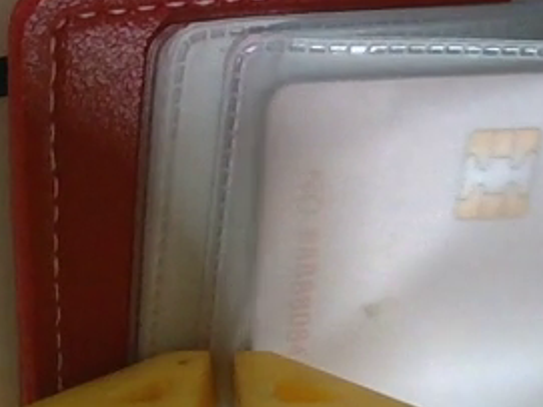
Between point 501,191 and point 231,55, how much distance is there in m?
0.037

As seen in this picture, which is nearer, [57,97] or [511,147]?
[57,97]

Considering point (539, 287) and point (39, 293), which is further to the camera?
point (539, 287)

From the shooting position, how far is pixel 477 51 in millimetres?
92

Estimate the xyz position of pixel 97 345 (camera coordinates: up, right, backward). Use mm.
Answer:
(-15, -19, -86)

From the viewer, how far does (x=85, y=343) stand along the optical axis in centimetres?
8.5

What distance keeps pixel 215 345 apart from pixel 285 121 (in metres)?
0.028

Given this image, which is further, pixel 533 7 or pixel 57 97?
pixel 533 7

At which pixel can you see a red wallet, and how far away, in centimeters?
(79, 195), 7.7 centimeters

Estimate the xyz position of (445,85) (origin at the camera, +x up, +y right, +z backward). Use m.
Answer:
(0.013, 0.019, -0.087)

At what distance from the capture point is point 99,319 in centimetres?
8.5

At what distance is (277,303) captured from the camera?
0.092 meters

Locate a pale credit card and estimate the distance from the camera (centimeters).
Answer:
[449, 257], 9.6 centimeters

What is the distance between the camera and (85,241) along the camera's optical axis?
0.079 metres

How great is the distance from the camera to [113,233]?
81 mm

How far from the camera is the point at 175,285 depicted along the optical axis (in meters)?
0.087

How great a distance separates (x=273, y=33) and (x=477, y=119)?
26 millimetres

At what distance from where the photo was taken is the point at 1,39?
0.230 feet

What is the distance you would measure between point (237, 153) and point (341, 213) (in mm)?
14
